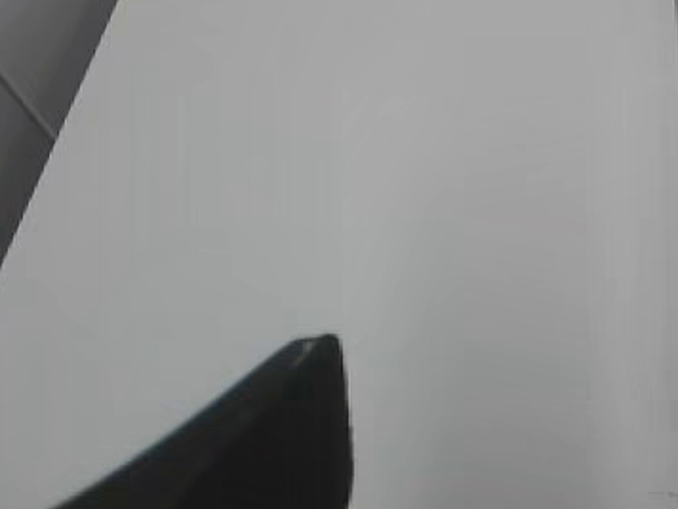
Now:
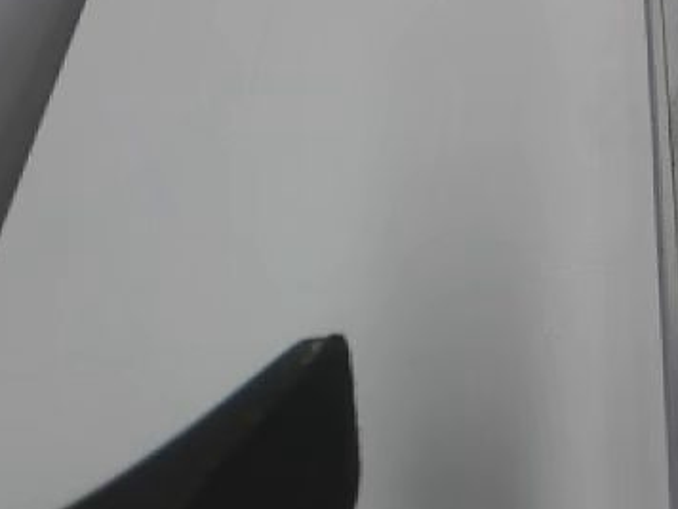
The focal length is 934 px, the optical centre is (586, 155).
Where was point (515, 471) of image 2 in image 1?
[549, 257]
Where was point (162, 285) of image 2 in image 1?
[224, 117]
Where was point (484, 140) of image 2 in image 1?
[519, 1]
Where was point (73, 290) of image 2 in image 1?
[142, 123]
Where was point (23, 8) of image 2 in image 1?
out of view
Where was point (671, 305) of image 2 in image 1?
out of view
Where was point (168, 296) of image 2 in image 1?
[229, 126]
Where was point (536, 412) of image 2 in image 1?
[568, 210]
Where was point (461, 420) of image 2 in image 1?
[499, 217]
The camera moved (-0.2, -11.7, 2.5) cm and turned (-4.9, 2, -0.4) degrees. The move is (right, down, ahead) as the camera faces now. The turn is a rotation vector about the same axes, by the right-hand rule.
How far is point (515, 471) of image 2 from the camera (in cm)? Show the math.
Same point in image 1: (549, 257)
Lens distortion: small
Corrected for the turn = (549, 257) rotated by (4.9, -2, 0.4) degrees = (516, 176)
Shift in y = 176 − 471 = -295 px
Pixels from centre = 176 − 155 = 21 px
Depth = (focal length × move down − pixels from centre × move ahead) ÷ shift = (934 × (-11.7) − 21 × 2.5) ÷ (-295) = (-10927.8 − 52.5) ÷ (-295) = -10980.3 ÷ (-295) = 37.2 cm
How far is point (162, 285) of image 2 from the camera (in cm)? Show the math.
Same point in image 1: (224, 117)
Lens distortion: small
Corrected for the turn = (224, 117) rotated by (4.9, -2, 0.4) degrees = (184, 33)
Shift in y = 33 − 285 = -252 px
Pixels from centre = 33 − 155 = -122 px
Depth = (focal length × move down − pixels from centre × move ahead) ÷ shift = (934 × (-11.7) − (-122) × 2.5) ÷ (-252) = (-10927.8 − (-305)) ÷ (-252) = -10622.8 ÷ (-252) = 42.2 cm
